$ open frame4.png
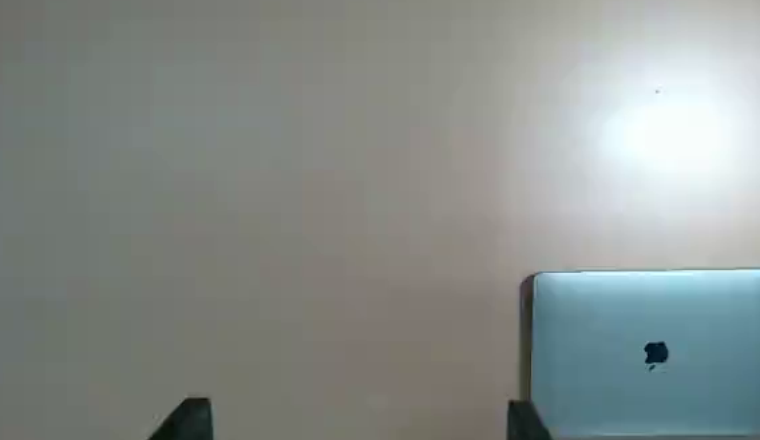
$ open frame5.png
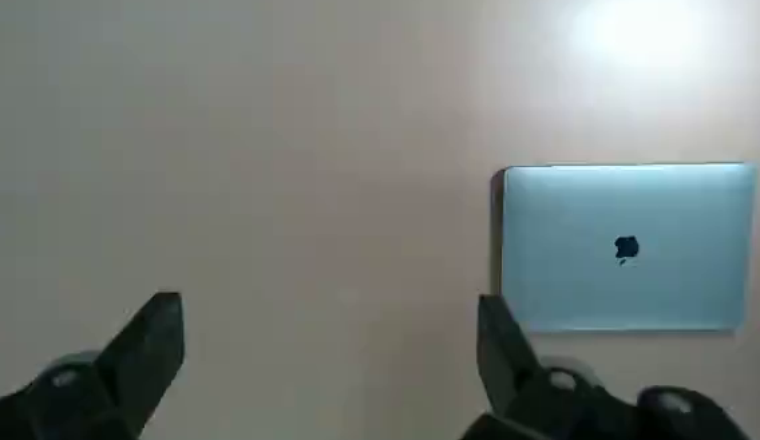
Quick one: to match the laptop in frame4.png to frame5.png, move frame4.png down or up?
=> up
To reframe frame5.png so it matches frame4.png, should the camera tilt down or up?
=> up
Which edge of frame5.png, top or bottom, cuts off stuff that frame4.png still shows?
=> top
